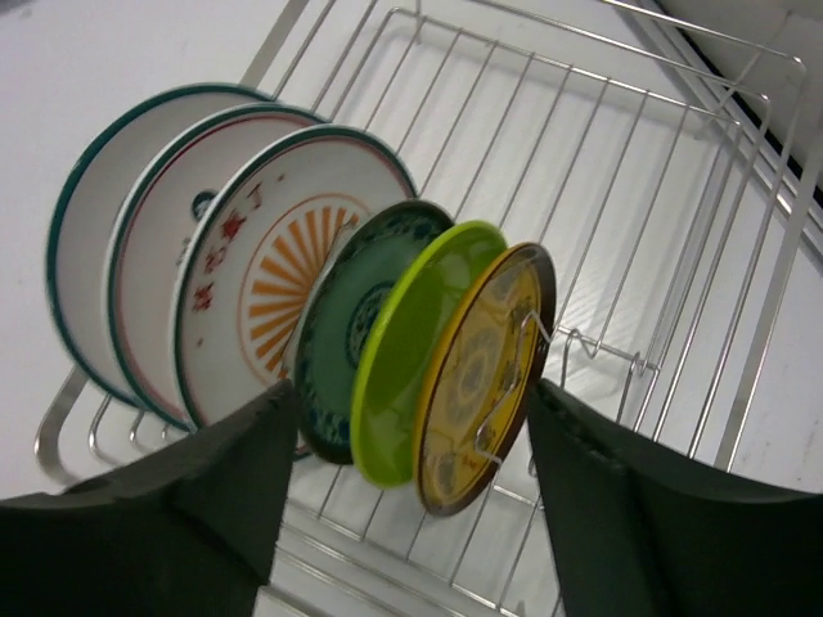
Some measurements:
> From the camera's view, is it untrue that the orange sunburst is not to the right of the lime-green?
no
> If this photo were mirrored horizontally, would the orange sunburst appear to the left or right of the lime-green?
right
